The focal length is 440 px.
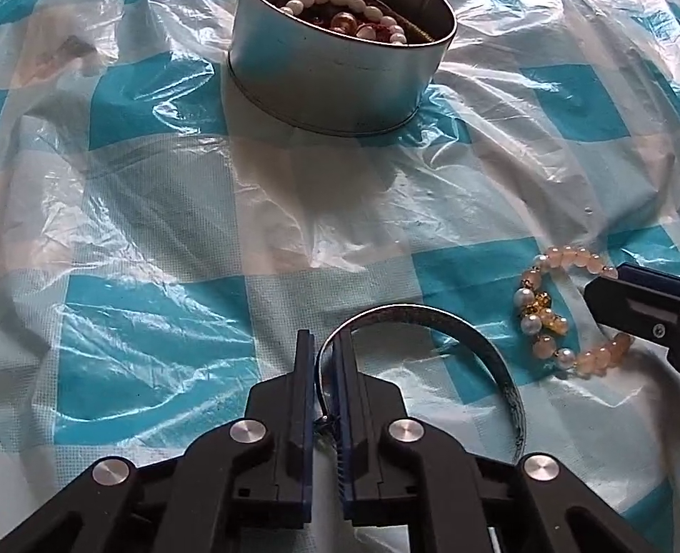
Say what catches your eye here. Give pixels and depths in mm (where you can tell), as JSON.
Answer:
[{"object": "silver bangle", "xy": [461, 332]}, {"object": "round silver tin", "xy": [343, 53], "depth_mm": 144}]

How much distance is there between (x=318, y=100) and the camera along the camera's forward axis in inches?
6.44

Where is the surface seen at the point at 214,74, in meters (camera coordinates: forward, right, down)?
(0.171, -0.054, -0.087)

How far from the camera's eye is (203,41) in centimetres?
17.9

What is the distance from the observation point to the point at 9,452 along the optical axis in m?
0.083

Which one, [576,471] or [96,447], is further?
[576,471]

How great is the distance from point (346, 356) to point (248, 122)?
104 mm

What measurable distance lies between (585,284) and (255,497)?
0.468 feet

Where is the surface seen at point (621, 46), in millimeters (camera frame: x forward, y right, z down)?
(232, 202, -154)

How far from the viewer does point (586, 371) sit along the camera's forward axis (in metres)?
0.132

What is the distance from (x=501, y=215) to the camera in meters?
0.166

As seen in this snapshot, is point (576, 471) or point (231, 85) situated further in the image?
point (231, 85)

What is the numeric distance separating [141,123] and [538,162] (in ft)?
0.572

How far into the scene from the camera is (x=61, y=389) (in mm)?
90

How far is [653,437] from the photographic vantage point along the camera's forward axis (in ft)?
0.366

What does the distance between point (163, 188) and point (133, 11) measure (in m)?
0.121

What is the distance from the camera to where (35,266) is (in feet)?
0.365

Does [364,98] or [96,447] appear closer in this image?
[96,447]
